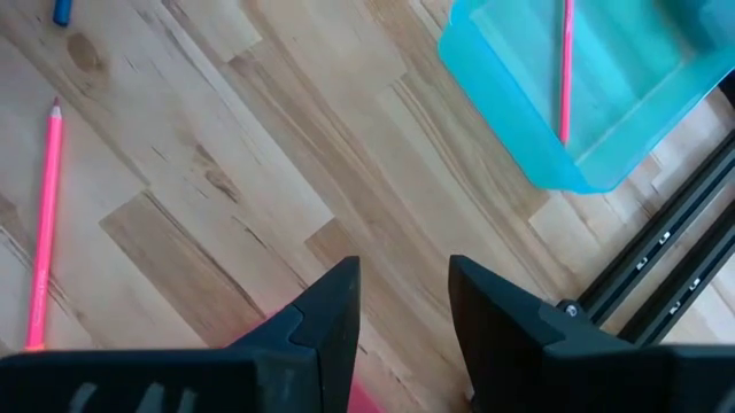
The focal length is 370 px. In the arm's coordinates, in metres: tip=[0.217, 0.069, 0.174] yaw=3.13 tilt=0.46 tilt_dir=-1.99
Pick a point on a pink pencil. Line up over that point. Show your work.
Pink pencil: at (47, 213)
Spot straight below the gripper: (342, 244)
Error right in the picture ≈ -0.200 m
Error up in the picture ≈ 0.022 m
Picture right, in the arm's axes = (cos(yaw), sin(yaw)) = (cos(3.13), sin(3.13)) = (-1.000, 0.012)
Picture up, in the arm's axes = (-sin(yaw), cos(yaw)) = (-0.012, -1.000)
Move = error right * picture right + error up * picture up = -0.200 * (-1.000, 0.012) + 0.022 * (-0.012, -1.000) = (0.200, -0.024) m
Goal = tip + move = (0.217, 0.069) + (0.200, -0.024) = (0.417, 0.045) m
Distance to move = sqrt(0.200^2 + (-0.024)^2) = 0.201 m
Lined up to begin with (within 0.02 m)? 0.201 >= 0.02, so no
